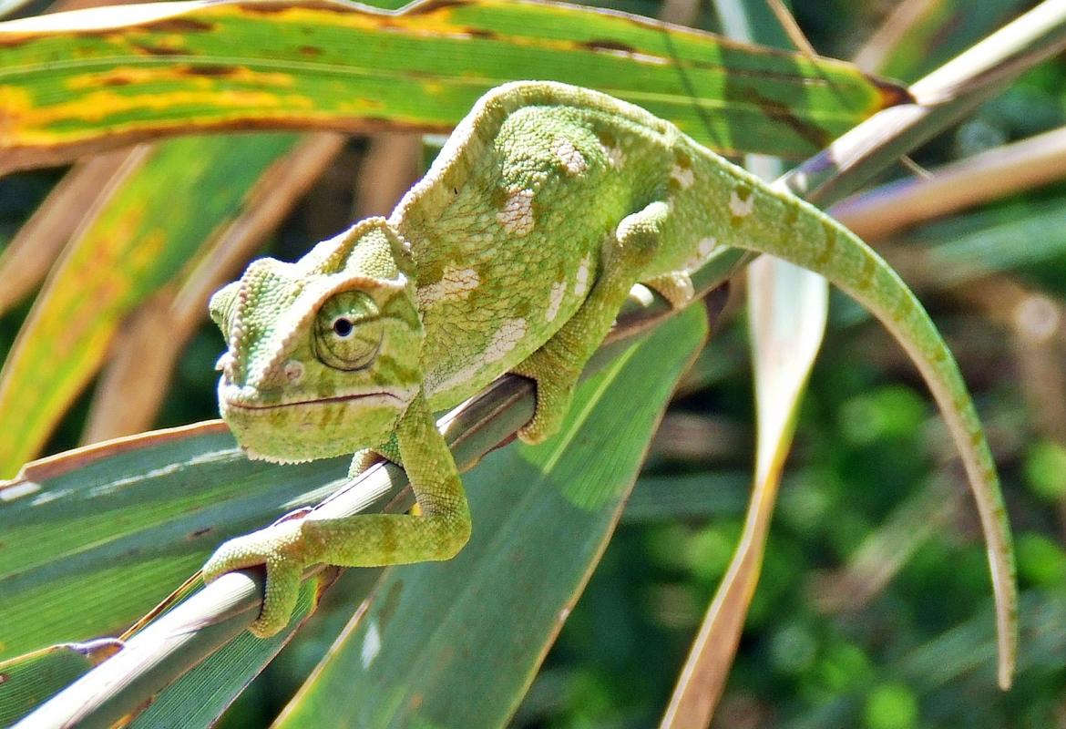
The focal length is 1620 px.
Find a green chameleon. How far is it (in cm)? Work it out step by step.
Position in the image: (517, 306)
Edge pixels: (223, 383), (869, 249)
Span in pixels = √((869 - 223)² + (383 - 249)²) = 660 px
Physical span ≈ 9.5 cm
Distance from the camera = focal length · physical span / span in pixels = 1620 · 9.5 / 660 = 23.3 cm
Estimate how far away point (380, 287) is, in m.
0.21
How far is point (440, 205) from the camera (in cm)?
22.6
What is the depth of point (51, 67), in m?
0.27
